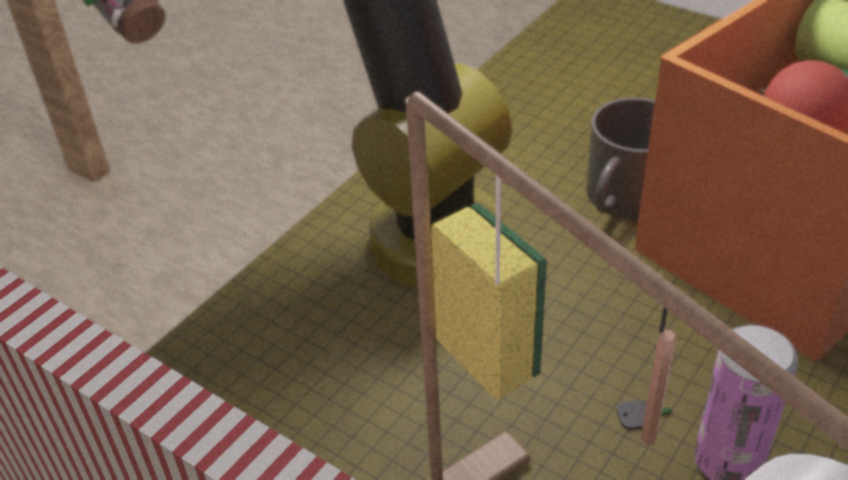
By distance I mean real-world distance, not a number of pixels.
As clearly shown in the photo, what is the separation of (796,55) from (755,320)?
26.4 cm

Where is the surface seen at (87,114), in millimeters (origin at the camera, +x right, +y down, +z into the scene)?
(-691, -258, 2001)

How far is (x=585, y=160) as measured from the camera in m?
1.07

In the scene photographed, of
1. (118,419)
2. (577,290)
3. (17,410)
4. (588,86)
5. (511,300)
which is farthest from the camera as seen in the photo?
(588,86)

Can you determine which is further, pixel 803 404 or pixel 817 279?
pixel 817 279

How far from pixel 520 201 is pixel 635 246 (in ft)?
0.44

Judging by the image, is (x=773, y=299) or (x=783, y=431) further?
(x=773, y=299)

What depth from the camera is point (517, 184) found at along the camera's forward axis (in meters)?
0.45

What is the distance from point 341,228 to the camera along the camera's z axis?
100.3cm

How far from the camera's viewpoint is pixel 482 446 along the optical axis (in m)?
0.78

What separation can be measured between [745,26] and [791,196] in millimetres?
181

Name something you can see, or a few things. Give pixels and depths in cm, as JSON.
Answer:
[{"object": "can", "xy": [742, 411], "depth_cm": 69.3}]

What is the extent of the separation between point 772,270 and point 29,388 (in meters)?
0.68

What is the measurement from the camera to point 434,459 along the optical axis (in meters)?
0.71

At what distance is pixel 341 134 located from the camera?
7.164 feet

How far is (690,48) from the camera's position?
32.36 inches

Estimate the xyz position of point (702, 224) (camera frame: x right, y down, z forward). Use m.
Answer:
(0.249, -0.014, 0.870)

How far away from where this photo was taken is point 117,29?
1.11 m
